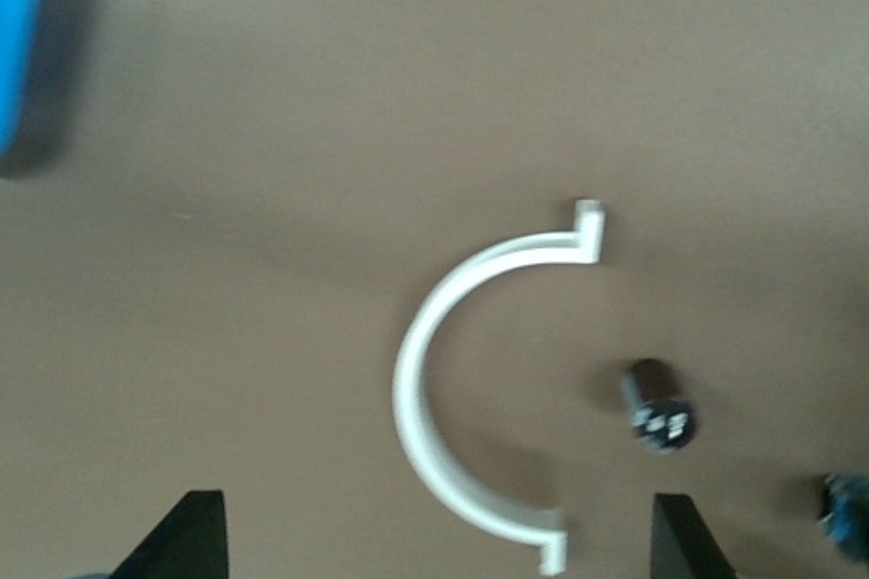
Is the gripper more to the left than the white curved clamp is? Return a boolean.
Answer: true
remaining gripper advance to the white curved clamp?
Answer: Still 212 mm.
